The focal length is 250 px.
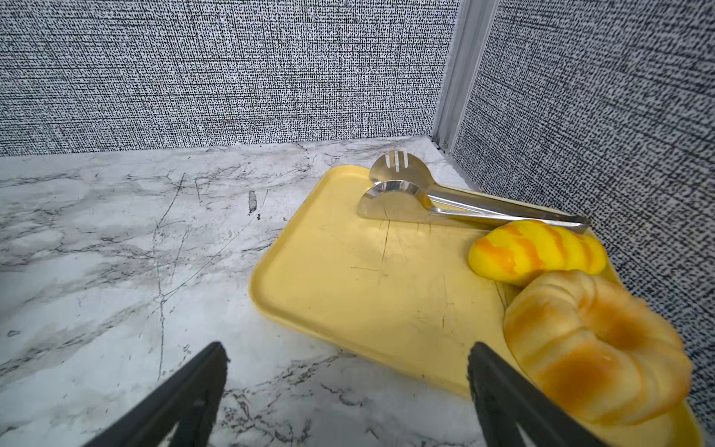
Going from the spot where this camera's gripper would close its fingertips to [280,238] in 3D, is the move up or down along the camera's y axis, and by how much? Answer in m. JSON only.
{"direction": "up", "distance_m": 0.033}

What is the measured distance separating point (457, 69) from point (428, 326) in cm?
42.7

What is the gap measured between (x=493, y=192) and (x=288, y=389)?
40.2 centimetres

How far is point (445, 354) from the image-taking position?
0.607ft

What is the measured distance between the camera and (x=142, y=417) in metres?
0.062

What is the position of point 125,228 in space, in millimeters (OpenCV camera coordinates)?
(-244, 9, 271)

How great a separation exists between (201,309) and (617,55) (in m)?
0.441

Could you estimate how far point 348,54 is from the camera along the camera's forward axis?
1.326 ft

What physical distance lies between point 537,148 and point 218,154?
458 millimetres

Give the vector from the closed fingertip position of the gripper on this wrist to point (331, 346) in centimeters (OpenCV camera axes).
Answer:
(-1.5, 3.7, 9.0)

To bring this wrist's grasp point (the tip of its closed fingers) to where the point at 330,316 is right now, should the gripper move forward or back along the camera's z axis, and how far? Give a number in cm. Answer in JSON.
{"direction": "forward", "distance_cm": 10.8}

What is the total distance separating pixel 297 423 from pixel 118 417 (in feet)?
0.359

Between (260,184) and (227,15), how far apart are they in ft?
0.750

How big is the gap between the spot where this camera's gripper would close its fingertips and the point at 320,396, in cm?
9.0

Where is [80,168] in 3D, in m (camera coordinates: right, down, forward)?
(-0.380, -0.066, 0.353)

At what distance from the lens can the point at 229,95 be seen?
15.98 inches

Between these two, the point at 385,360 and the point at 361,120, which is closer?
the point at 385,360

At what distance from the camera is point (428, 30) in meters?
0.404

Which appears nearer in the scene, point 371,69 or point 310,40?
point 310,40

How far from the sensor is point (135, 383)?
166 mm

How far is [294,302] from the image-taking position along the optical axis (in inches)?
8.28

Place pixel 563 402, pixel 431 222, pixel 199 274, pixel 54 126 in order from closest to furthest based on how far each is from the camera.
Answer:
pixel 563 402 → pixel 199 274 → pixel 431 222 → pixel 54 126

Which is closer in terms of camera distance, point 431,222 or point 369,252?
point 369,252

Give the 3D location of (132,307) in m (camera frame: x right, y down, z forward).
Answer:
(-0.180, 0.067, 0.206)

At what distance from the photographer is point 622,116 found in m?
0.243

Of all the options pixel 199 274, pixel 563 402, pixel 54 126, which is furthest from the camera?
pixel 54 126

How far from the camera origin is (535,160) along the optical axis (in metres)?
0.336
